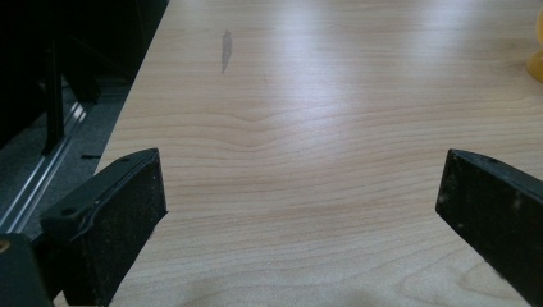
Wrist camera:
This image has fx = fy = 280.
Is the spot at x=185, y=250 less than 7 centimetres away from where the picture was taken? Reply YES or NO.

NO

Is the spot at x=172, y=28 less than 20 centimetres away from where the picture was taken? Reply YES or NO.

NO

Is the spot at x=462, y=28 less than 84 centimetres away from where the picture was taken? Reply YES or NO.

YES

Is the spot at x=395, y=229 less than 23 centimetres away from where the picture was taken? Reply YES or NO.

YES

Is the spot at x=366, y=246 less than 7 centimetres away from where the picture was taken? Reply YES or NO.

NO

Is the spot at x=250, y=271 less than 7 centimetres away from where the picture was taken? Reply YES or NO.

NO

